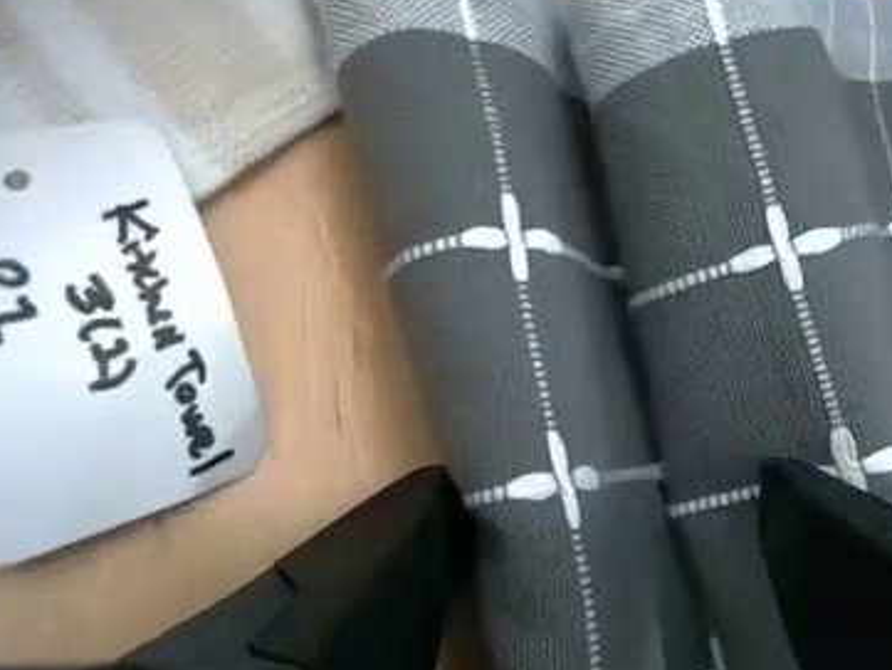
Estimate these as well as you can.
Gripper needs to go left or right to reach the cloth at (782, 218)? right
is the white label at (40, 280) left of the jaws yes
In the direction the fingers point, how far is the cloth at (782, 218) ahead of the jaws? roughly 0.8 centimetres
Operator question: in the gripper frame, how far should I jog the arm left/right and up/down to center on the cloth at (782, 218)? right 2.2 centimetres and up 3.7 centimetres
